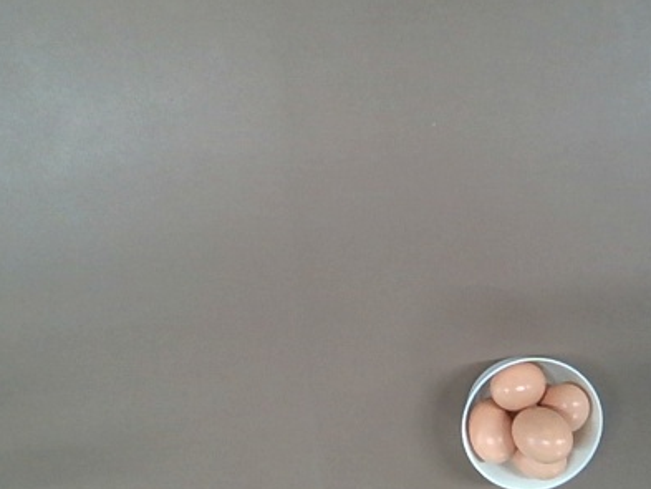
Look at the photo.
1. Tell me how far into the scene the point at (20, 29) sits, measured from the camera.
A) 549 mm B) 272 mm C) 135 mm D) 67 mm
A
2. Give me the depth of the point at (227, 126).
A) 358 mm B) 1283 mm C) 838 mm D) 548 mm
D
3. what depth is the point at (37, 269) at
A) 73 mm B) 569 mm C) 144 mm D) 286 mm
B
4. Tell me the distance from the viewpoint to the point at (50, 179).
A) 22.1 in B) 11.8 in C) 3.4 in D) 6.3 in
A
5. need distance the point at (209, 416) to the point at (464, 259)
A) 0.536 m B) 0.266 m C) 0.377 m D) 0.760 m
B
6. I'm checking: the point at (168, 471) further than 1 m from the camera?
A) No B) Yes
A
